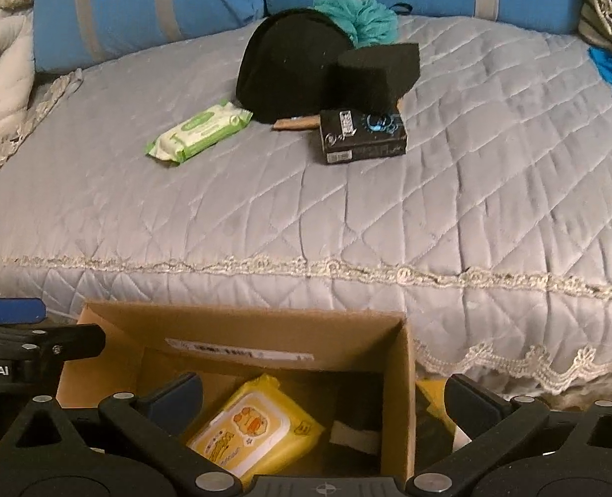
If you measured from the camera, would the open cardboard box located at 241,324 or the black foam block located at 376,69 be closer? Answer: the open cardboard box
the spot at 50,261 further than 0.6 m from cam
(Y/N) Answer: N
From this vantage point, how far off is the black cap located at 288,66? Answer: about 0.352 m
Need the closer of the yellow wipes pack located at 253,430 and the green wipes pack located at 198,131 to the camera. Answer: the yellow wipes pack
